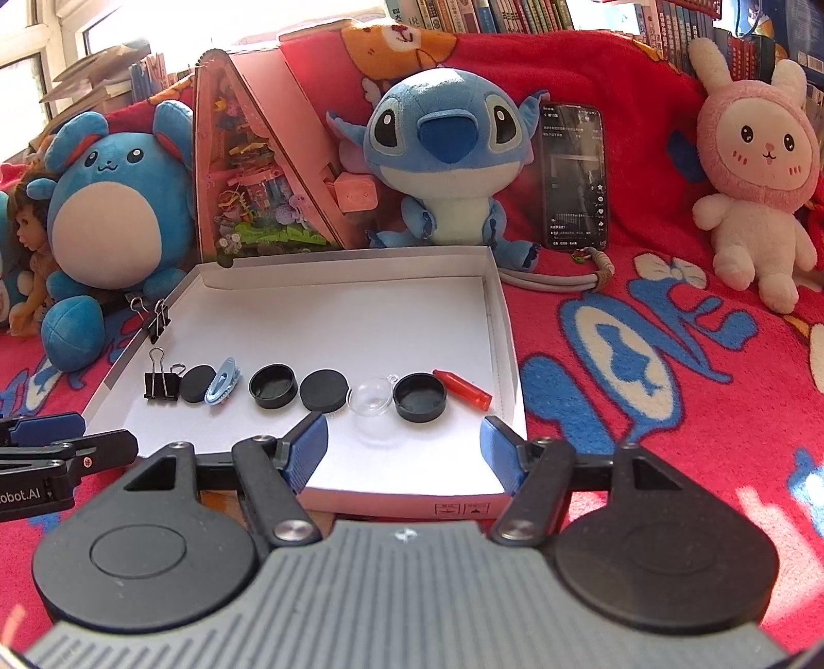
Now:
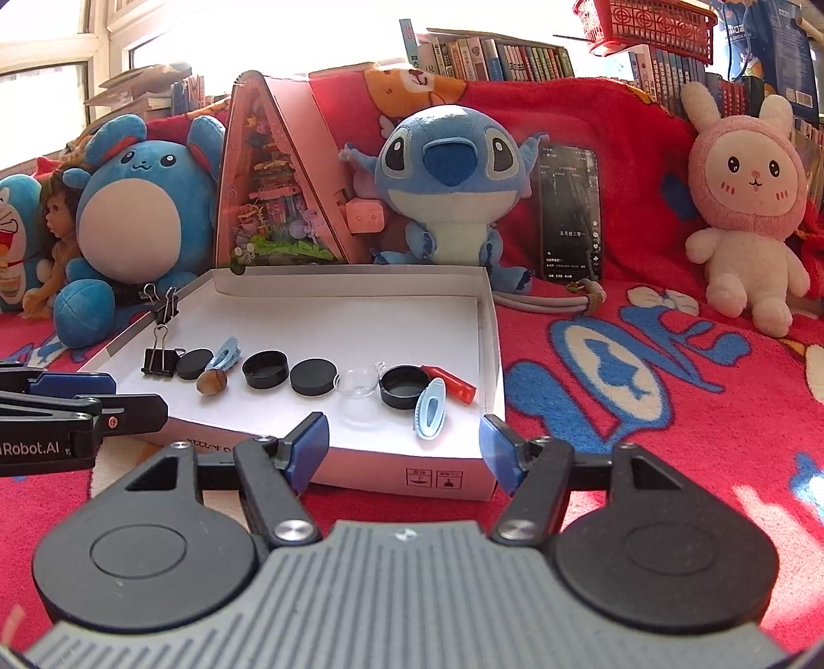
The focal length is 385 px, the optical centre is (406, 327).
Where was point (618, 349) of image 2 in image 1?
[629, 335]
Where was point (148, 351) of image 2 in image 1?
[147, 376]
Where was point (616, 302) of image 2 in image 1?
[624, 274]
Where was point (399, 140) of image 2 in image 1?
[389, 113]
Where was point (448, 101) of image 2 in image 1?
[437, 59]
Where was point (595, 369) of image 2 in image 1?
[608, 362]
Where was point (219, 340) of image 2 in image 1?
[218, 353]
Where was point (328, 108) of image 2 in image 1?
[304, 75]
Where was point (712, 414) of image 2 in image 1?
[720, 408]
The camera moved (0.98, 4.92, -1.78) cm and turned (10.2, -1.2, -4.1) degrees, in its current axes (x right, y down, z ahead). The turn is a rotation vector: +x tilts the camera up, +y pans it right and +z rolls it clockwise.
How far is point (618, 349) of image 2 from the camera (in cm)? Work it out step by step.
In image 1: (629, 335)
Lens distortion: too large to triangulate
Estimated depth ~ 28.0 cm
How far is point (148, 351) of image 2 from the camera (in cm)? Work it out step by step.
In image 1: (147, 376)
Lens distortion: too large to triangulate
Estimated depth ~ 27.0 cm
